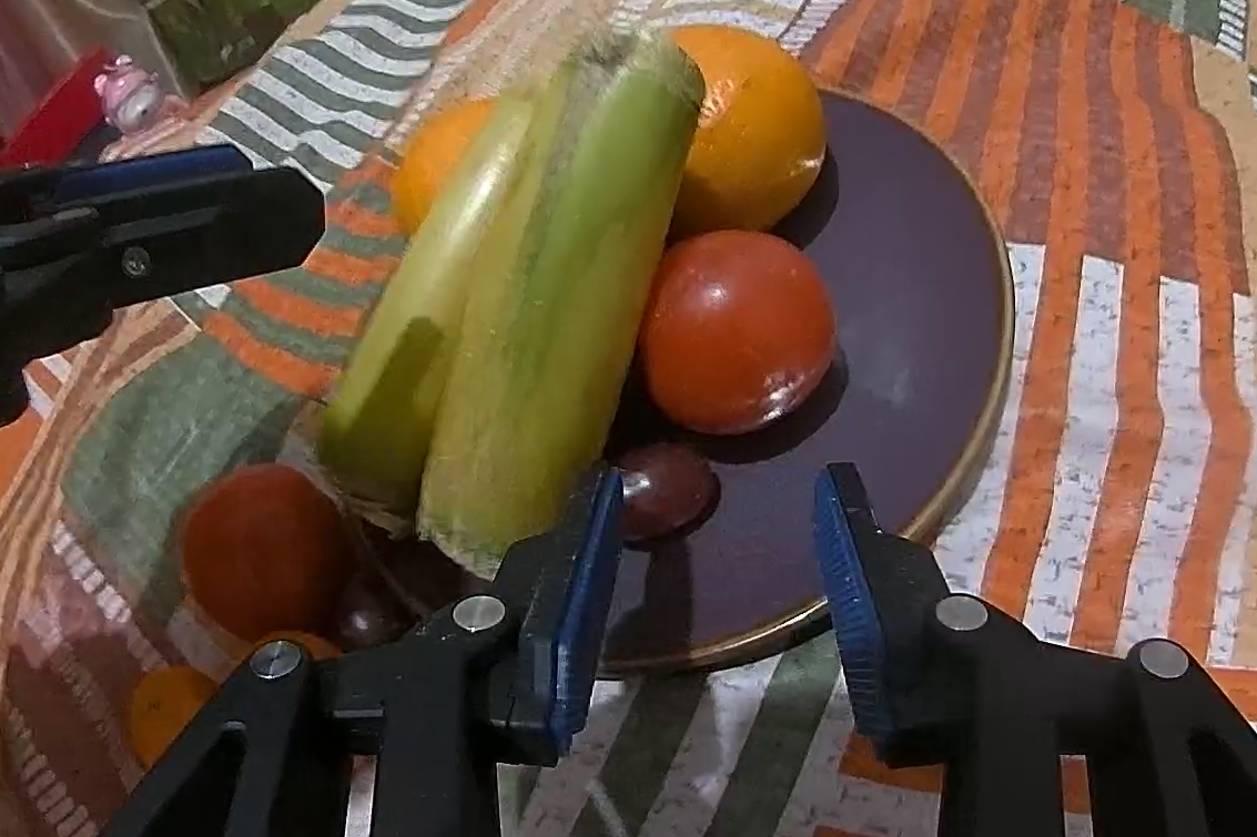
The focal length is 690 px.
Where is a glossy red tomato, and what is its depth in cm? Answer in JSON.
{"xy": [741, 327], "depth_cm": 13.8}
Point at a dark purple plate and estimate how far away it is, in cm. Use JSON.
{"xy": [901, 242], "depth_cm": 17.5}
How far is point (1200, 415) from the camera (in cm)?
12.9
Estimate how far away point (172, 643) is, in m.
0.15
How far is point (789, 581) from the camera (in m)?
0.13
